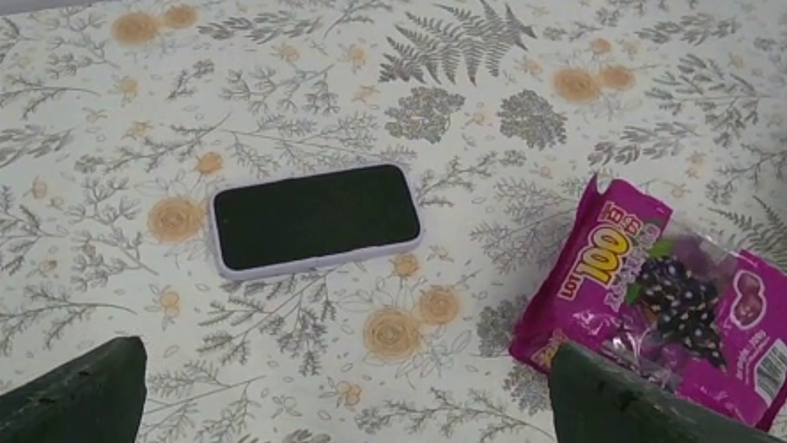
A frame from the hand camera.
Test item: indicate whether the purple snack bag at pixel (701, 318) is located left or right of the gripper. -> Right.
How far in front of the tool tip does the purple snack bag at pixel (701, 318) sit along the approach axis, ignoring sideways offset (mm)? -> Around 167 mm.
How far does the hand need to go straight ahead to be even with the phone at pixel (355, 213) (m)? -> Around 0.279 m.
